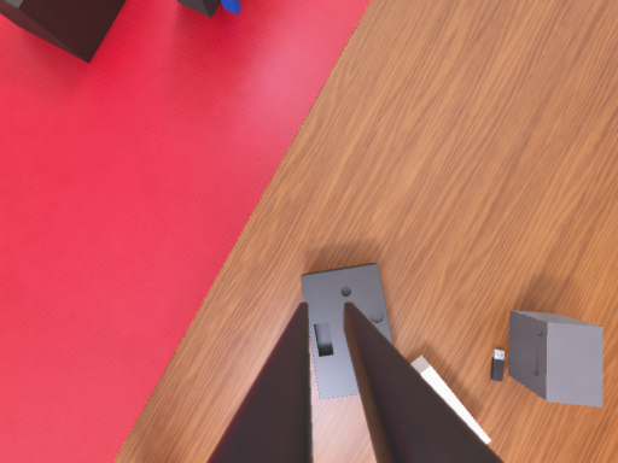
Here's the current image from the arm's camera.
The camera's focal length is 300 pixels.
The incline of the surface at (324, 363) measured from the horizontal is 1°.
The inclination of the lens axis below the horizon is 84°.
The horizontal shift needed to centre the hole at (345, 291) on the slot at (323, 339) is 7 centimetres.
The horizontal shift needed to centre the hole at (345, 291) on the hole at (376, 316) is 5 centimetres.
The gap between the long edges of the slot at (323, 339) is 2 centimetres.
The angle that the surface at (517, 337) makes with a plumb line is 0°.
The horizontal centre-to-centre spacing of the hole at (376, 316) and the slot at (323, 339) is 7 centimetres.
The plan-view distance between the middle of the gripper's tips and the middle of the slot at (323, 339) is 8 centimetres.
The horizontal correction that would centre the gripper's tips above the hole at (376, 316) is 8 centimetres.
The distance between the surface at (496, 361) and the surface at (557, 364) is 7 centimetres.
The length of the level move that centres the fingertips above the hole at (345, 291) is 3 centimetres.
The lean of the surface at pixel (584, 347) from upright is 90°.
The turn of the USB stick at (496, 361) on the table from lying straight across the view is 82°.
